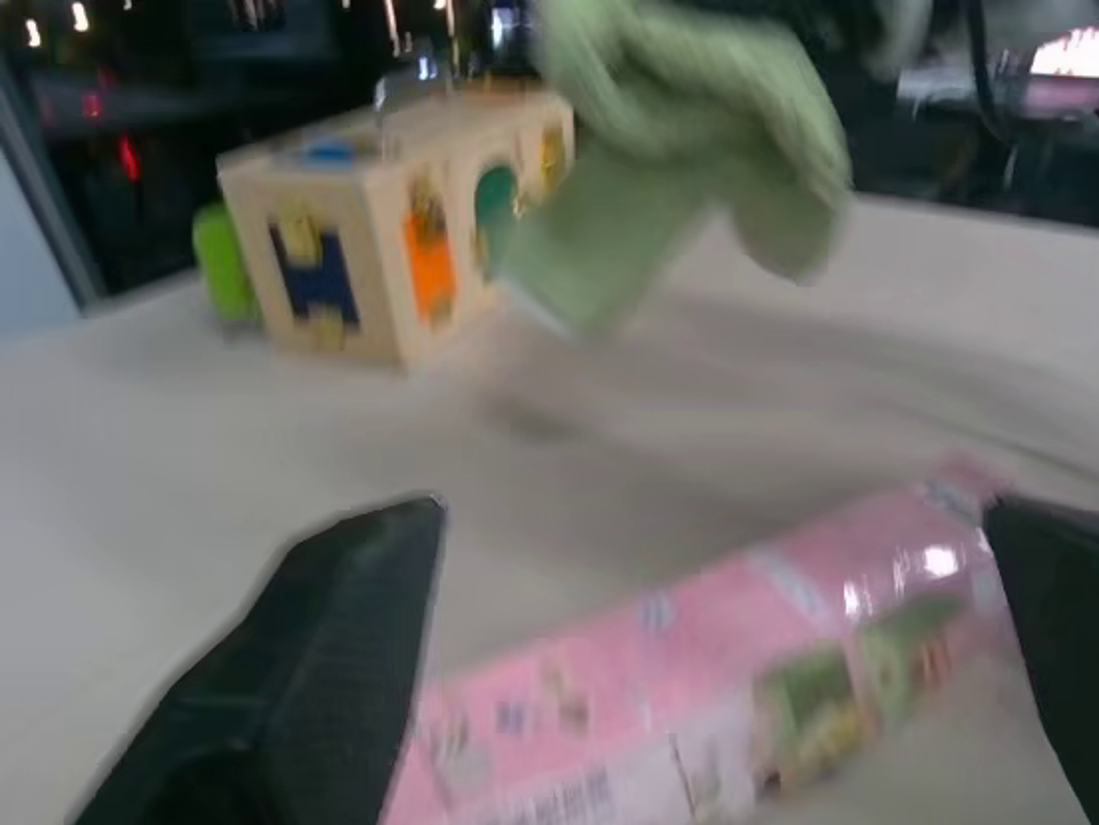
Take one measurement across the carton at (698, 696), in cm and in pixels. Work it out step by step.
Real size ≈ 7.4 cm
Edges: (649, 593), (753, 812)
Size in pixels = sqrt((753 - 649)^2 + (812 - 593)^2) = 242 px
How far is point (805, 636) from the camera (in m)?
0.232
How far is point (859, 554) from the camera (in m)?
0.259
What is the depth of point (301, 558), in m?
0.076
